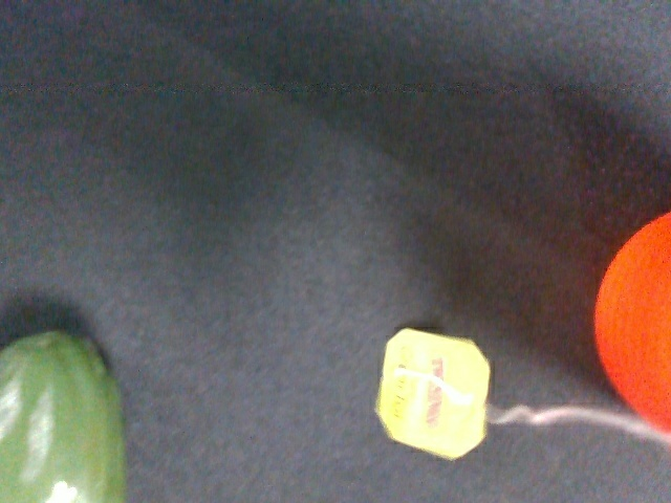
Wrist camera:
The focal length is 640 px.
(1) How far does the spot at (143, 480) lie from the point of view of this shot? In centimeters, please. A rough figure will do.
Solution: 17 cm
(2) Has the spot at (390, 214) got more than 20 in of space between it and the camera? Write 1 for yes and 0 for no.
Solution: 0
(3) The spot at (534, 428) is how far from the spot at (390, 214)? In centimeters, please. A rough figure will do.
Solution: 7 cm
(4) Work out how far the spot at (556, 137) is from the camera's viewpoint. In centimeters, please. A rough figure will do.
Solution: 17 cm
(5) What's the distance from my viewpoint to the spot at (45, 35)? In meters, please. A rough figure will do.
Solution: 0.17 m
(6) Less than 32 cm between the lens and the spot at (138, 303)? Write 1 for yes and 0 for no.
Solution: 1
